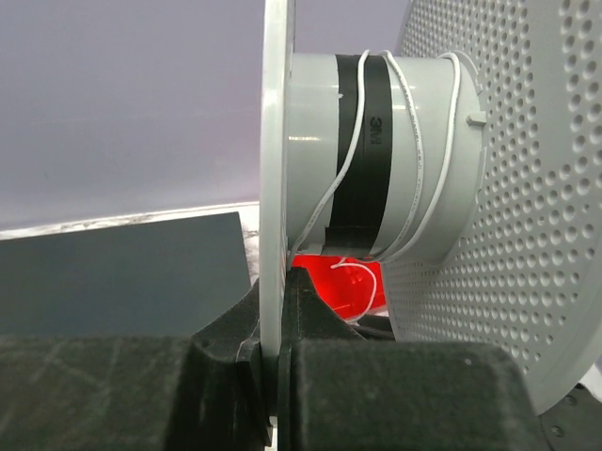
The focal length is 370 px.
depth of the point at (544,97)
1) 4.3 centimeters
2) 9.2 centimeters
2) 9.2 centimeters
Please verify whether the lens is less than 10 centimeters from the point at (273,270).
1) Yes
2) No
1) Yes
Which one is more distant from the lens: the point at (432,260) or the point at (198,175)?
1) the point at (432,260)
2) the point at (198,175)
2) the point at (198,175)
